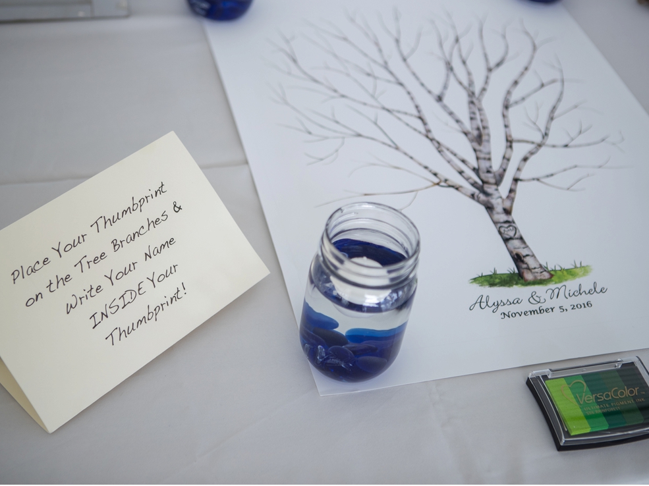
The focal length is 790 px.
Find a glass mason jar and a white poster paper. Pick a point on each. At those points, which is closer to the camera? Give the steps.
Glass mason jar: at (360, 291), depth ≈ 46.9 cm
White poster paper: at (470, 171), depth ≈ 66.7 cm
Depths: 46.9 < 66.7
Answer: glass mason jar
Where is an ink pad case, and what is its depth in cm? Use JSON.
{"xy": [601, 404], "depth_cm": 51.0}
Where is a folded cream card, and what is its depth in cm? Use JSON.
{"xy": [99, 282], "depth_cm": 49.7}
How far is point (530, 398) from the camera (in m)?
0.530
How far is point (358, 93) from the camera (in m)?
0.729
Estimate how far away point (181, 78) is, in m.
0.721
